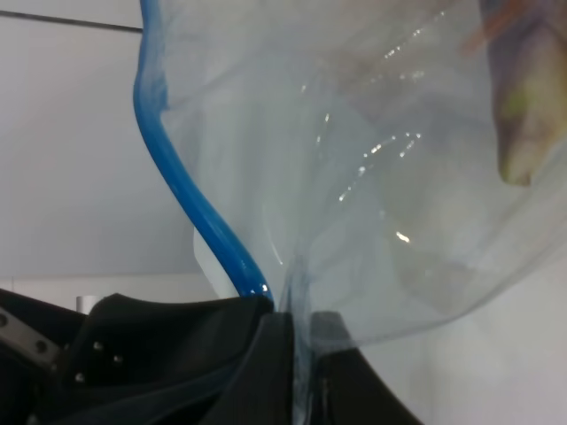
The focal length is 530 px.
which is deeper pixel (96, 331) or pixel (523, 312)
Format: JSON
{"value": "pixel (523, 312)"}
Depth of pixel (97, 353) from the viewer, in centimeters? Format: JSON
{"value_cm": 10.7}
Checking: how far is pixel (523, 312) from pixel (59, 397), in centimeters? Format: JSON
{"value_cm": 23.8}
